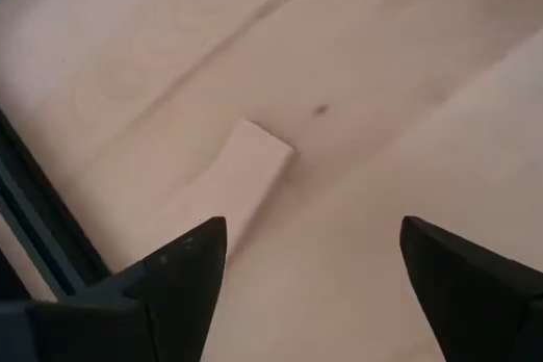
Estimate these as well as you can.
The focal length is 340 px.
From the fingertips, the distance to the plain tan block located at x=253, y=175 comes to 68 millimetres.
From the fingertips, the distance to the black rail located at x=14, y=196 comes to 172 millimetres.
